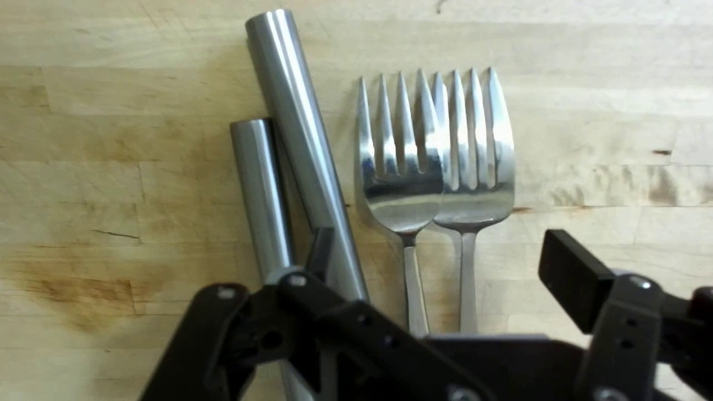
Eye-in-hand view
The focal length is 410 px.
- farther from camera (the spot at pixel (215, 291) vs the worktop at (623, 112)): The worktop at (623, 112).
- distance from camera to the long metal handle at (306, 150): 8 inches.
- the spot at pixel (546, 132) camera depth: 8 inches.
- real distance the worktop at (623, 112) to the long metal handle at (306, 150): 6 inches.
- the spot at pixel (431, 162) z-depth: 8 inches.
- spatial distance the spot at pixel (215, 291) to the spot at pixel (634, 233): 9 inches.
